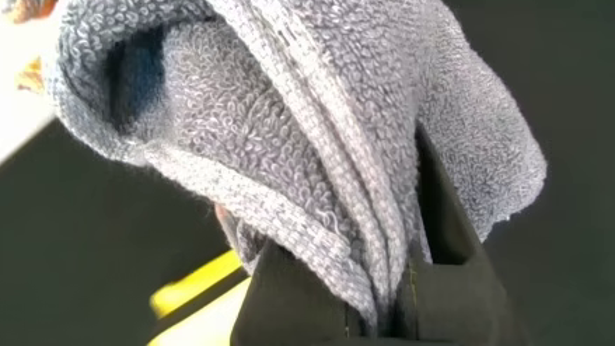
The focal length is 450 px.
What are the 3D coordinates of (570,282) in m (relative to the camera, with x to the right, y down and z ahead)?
(0.191, 0.079, 0.322)

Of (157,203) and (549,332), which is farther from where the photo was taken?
(157,203)

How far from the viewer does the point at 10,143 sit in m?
0.379

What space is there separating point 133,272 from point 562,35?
38.3 centimetres

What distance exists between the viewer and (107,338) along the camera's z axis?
1.153 ft

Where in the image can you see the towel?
(299, 125)

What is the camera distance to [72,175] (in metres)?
0.366

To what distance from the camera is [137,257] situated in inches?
14.10

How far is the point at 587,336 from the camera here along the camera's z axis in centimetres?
31.9

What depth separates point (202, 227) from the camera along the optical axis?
0.356m

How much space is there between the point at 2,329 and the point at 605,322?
0.454 meters

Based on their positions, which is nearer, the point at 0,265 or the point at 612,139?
the point at 612,139

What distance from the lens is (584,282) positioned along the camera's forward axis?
1.056 feet

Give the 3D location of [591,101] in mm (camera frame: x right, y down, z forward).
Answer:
(216, -54, 335)

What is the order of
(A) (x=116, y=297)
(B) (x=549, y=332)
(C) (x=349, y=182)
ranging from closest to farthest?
(C) (x=349, y=182), (B) (x=549, y=332), (A) (x=116, y=297)

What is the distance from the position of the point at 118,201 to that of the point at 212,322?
0.132 m

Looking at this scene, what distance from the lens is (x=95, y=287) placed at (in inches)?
14.08

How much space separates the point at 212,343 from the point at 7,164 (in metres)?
0.232
